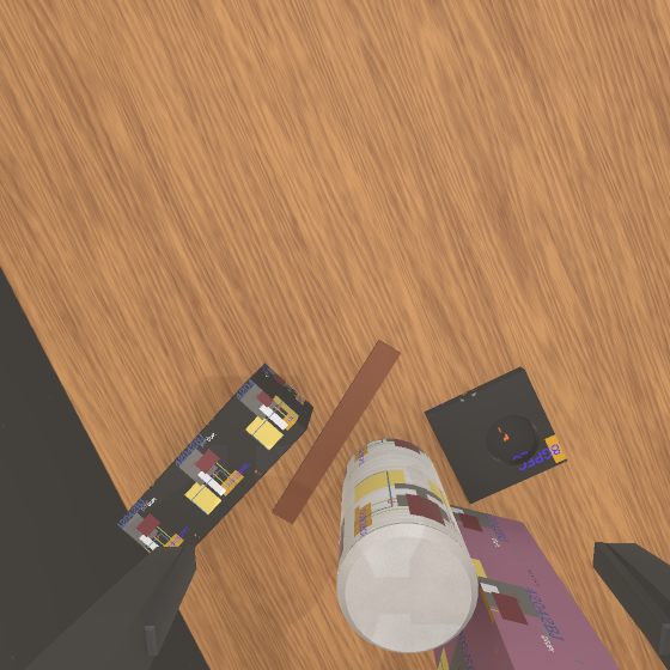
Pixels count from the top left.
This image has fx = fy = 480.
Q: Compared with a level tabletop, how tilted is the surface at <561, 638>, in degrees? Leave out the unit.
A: 90
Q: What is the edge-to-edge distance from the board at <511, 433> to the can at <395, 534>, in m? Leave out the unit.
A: 0.01
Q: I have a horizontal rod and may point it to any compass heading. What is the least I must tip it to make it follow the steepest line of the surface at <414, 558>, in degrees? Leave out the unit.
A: 0
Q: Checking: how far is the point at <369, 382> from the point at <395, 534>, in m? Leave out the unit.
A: 0.13
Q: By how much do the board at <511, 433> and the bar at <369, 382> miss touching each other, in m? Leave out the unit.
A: 0.04
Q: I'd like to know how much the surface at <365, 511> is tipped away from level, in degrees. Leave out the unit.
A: 90
